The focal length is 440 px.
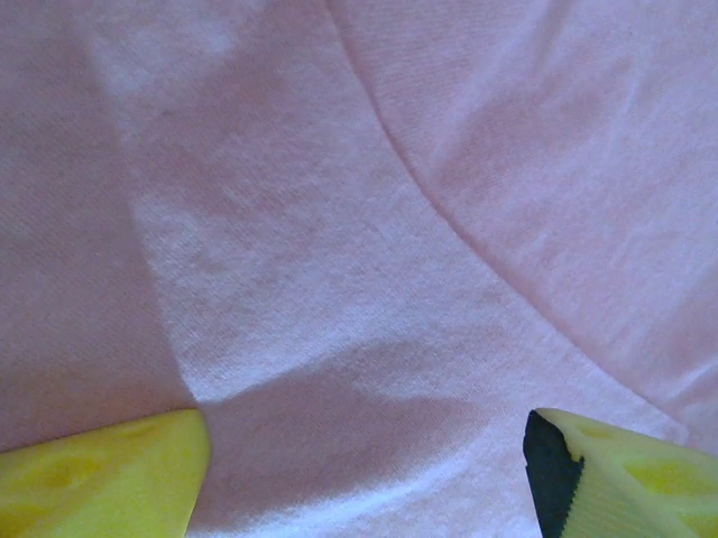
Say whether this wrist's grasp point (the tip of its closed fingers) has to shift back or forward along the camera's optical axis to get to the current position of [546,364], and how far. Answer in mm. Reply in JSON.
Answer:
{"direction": "forward", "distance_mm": 33}

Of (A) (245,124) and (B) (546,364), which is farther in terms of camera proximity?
(B) (546,364)

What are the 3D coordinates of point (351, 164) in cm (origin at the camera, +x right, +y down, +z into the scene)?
(0.0, -2.1, 8.8)

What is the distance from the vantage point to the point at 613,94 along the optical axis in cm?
11.0

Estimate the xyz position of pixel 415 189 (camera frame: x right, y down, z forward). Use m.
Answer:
(0.013, -0.017, 0.095)

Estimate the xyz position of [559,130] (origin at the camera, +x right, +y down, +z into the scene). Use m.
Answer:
(0.050, -0.034, 0.106)

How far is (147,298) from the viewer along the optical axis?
0.078 meters

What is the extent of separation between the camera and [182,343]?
8.1 cm

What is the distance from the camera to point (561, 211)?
113mm

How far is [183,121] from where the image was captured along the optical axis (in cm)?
7.4

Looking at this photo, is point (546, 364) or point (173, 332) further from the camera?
point (546, 364)

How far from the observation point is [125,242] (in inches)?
2.95

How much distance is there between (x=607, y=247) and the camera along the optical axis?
0.411ft

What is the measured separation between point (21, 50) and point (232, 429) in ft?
0.247

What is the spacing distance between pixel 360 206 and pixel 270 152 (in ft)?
0.069

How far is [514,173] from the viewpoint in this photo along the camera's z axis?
103 mm

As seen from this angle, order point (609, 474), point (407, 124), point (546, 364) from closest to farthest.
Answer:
point (609, 474), point (407, 124), point (546, 364)

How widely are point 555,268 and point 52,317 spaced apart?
0.114 metres

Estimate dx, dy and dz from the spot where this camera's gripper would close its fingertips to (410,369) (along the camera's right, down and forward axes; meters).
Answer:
(0.012, -0.011, 0.013)

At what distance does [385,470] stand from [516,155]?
0.081m

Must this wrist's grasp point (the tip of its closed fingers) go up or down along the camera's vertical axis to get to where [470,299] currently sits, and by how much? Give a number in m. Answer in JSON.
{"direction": "up", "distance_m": 0.027}

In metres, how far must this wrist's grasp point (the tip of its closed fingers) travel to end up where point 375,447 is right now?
0.016

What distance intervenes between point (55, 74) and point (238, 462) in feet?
0.260

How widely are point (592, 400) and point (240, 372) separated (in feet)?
0.385

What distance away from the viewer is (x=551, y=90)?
10.3cm

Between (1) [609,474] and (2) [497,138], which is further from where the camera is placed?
(2) [497,138]

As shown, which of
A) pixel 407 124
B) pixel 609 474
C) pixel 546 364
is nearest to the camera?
pixel 609 474
